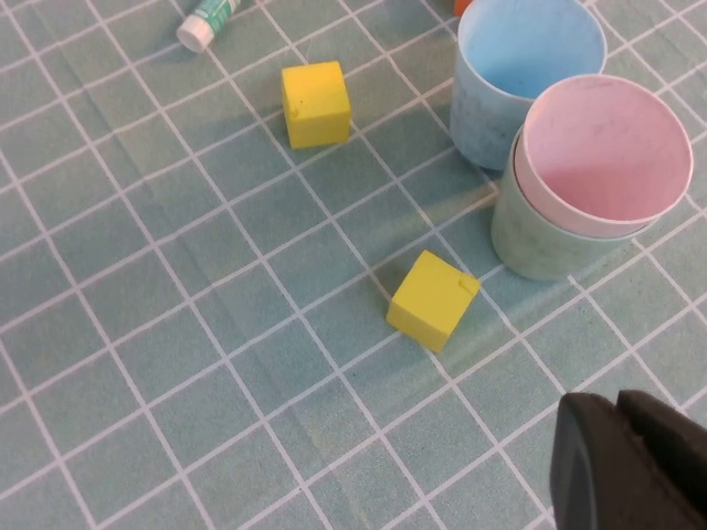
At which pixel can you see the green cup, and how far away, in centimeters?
(541, 244), 33.2 centimeters

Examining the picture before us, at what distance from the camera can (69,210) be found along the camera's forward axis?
0.39 metres

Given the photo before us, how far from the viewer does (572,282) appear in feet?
1.28

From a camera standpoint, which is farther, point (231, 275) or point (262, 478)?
point (231, 275)

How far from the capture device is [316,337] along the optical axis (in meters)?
0.37

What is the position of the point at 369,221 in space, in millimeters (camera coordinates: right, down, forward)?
(8, -30, 400)

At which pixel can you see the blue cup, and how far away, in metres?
(519, 66), 0.407 metres

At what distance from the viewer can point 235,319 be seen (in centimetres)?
37.3

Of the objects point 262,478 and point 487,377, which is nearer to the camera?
point 262,478

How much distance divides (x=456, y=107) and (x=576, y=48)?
0.238ft

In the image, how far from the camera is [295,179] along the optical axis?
408 millimetres

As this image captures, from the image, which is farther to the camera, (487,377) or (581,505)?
(487,377)

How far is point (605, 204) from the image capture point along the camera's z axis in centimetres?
36.5

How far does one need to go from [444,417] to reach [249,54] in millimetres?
264

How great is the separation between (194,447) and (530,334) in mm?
191

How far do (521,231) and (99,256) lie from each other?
0.764ft

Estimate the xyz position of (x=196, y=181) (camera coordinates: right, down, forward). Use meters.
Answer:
(-0.096, -0.054, 0.405)

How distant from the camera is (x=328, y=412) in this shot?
1.169 ft

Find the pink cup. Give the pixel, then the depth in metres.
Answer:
(605,156), 0.350 metres

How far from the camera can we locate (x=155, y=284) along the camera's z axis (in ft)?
1.24
